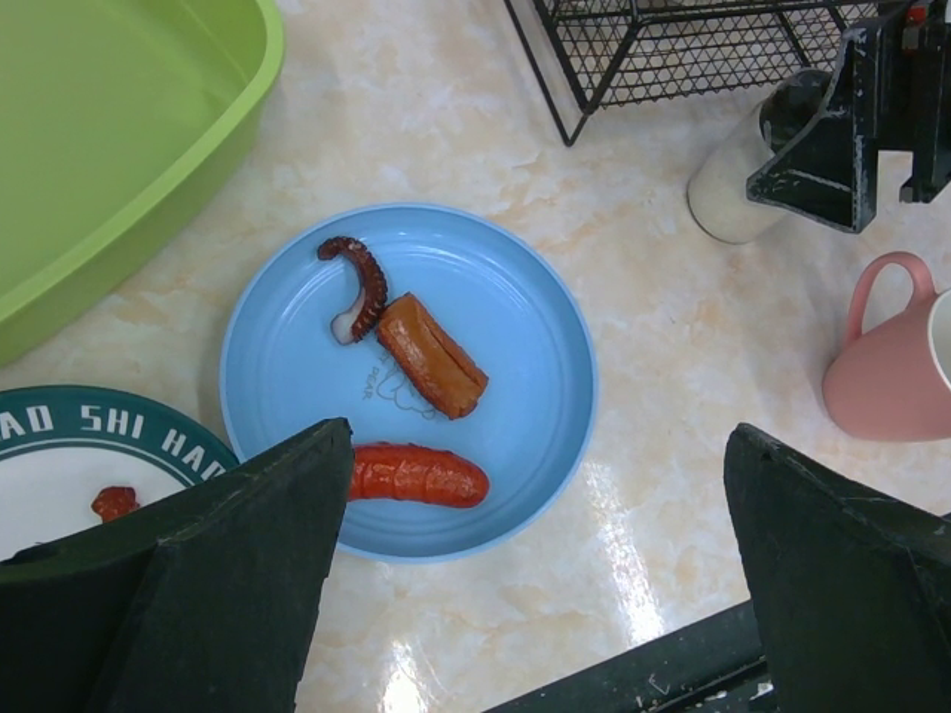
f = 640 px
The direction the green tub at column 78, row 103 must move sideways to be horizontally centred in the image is right.
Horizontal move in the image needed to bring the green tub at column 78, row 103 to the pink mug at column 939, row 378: right.
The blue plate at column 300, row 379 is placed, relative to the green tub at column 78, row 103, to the right in this shot.
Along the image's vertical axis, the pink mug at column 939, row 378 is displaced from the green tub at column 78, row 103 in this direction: down.
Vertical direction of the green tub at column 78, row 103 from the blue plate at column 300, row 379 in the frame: up
